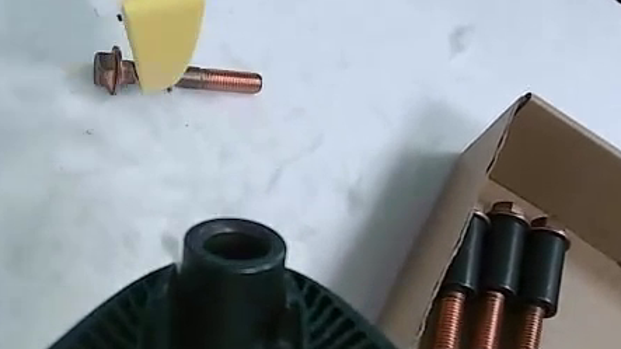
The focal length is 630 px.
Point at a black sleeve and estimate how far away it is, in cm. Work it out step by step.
Pixel: (226, 330)
Endpoints: (173, 318), (284, 323)
Apparent size = sqrt((284 - 173)^2 + (323 - 318)^2) = 111 px
True size ≈ 2.2 cm
Distance = focal length * true size / apparent size = 630 * 2.2 / 111 = 12.5 cm
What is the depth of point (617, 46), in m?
0.390
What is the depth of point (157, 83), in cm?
20.6
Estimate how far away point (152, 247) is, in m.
0.236
